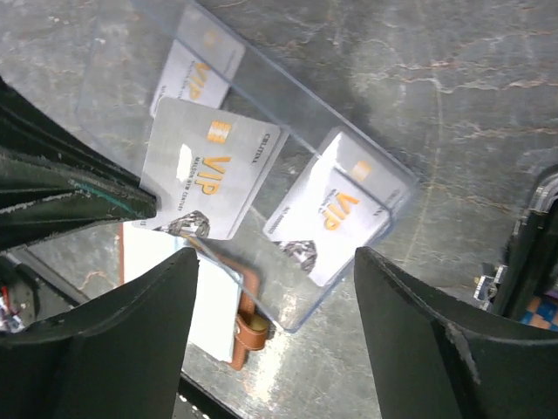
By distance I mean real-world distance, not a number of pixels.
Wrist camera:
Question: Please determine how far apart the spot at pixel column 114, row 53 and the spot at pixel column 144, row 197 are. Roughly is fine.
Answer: ~18 centimetres

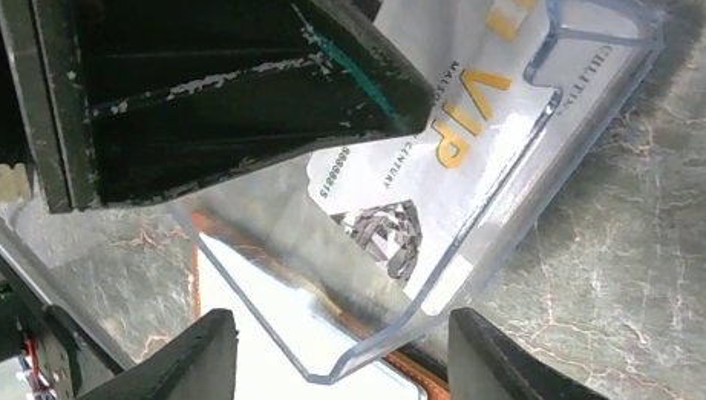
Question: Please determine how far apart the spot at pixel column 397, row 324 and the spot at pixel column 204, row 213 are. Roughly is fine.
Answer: ~12 centimetres

